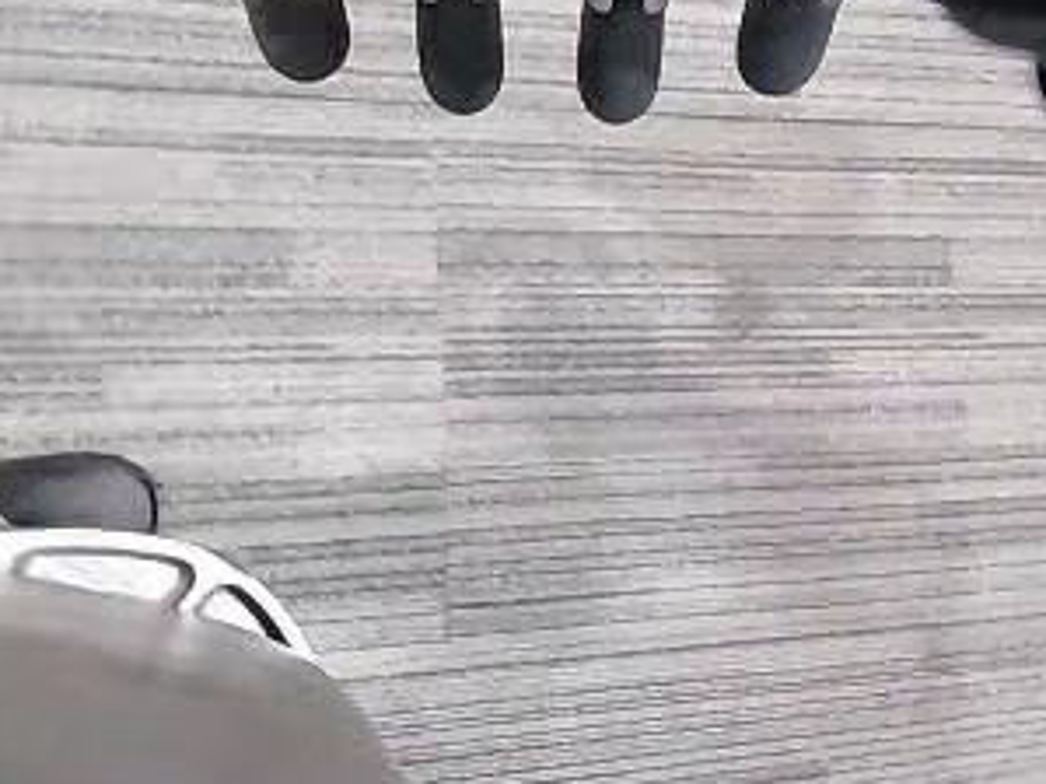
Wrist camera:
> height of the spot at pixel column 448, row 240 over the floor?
0.000 meters.
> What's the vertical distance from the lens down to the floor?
0.615 meters.
